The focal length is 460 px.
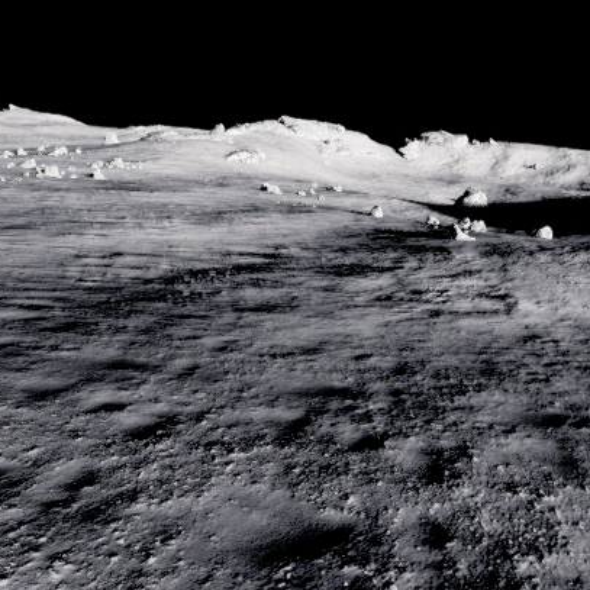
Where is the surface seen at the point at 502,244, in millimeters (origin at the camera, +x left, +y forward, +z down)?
(-13985, 31448, -3413)

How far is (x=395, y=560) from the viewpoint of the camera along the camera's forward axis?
4666 millimetres

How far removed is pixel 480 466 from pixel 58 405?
6.47m

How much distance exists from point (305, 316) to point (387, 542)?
9739mm

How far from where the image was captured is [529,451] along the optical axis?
7.21m

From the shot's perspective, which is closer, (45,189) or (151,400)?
(151,400)

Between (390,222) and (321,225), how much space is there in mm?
8880

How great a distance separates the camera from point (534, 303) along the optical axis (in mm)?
19263

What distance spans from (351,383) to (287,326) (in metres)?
4.04

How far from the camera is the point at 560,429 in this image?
809cm

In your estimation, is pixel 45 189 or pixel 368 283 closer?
pixel 368 283

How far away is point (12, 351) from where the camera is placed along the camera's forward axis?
950 centimetres

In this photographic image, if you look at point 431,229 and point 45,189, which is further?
point 45,189

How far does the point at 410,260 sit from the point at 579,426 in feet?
60.6

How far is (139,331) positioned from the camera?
11.5 m

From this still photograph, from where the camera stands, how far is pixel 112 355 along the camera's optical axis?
32.0 ft

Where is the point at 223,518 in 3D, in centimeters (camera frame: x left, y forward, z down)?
(78, 506, 245)

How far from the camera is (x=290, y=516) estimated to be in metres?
5.19

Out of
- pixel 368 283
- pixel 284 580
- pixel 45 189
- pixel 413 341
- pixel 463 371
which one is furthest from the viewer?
pixel 45 189

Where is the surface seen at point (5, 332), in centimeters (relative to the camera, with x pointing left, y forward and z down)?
(666, 1060, 87)

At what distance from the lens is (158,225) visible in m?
31.3

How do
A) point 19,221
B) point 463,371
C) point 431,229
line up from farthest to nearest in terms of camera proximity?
point 431,229
point 19,221
point 463,371

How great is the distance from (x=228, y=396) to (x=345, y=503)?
3.34 m
